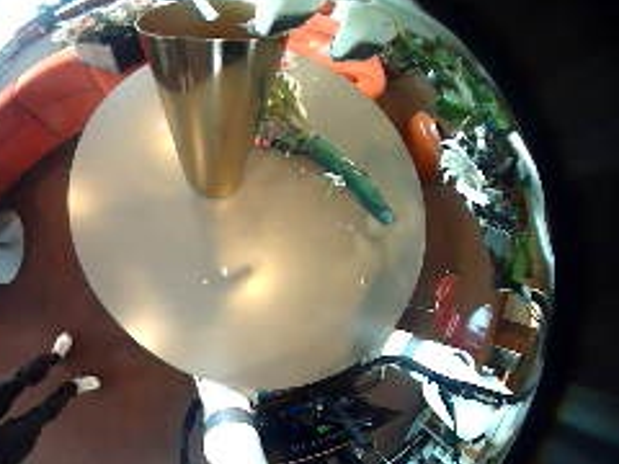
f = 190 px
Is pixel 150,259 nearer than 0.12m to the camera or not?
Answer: no
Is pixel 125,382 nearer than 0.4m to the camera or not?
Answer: no
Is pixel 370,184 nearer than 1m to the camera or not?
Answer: yes
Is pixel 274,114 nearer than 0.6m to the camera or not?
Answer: yes
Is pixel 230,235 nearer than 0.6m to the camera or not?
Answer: yes
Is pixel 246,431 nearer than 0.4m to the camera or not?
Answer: yes
